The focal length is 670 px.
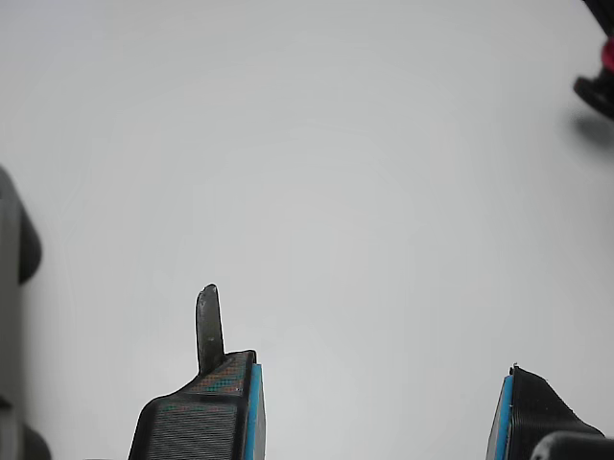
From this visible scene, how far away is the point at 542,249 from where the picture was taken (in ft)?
1.061

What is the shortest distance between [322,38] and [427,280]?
169 mm

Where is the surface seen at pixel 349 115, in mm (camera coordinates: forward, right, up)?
(356, 17, 70)

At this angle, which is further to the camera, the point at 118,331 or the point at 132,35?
the point at 132,35

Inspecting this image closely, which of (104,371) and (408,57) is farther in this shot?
(408,57)

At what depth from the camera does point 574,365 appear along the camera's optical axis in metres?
0.294

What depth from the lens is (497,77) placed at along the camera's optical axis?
0.381m

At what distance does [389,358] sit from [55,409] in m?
0.153

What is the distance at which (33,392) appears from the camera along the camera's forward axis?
265mm

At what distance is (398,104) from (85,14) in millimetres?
213

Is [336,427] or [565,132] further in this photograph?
[565,132]

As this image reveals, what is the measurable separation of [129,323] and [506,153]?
21.8cm

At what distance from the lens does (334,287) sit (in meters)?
0.306

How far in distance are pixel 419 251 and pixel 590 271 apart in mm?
94

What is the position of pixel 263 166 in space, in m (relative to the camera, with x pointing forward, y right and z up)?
(0.335, -0.028, 0.040)

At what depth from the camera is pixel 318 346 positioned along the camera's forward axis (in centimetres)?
29.2

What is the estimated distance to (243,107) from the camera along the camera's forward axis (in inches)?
13.92

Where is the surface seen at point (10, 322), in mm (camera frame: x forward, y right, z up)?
(255, -134, -34)

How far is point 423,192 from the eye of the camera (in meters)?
0.334

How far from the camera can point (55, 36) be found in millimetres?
373

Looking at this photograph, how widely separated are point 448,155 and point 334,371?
0.443ft
